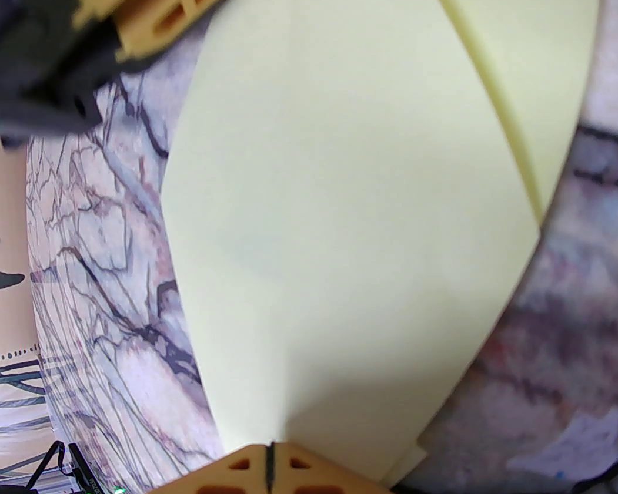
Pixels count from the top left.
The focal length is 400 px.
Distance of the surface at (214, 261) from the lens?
107 millimetres.
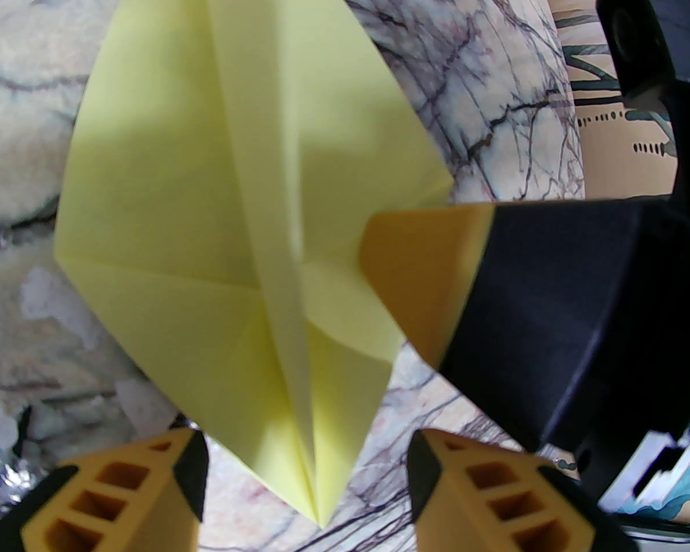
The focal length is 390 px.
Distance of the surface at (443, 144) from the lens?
162 millimetres.
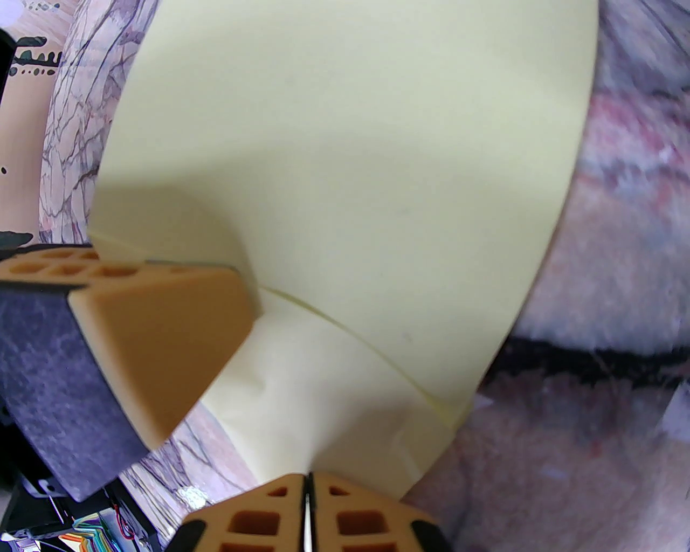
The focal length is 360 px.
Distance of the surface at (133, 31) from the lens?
140 millimetres.
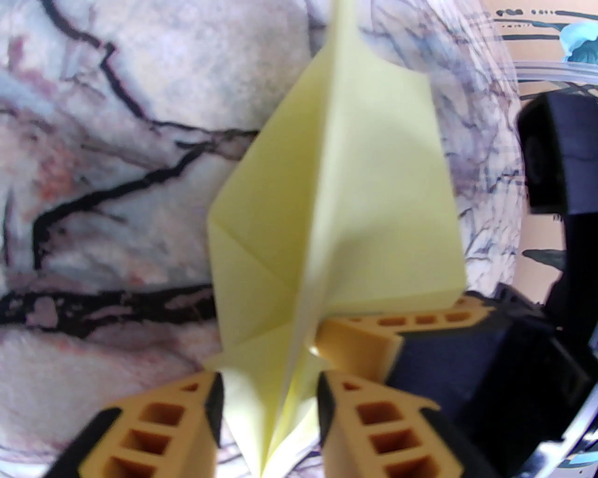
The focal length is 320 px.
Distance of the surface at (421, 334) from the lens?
80 millimetres.
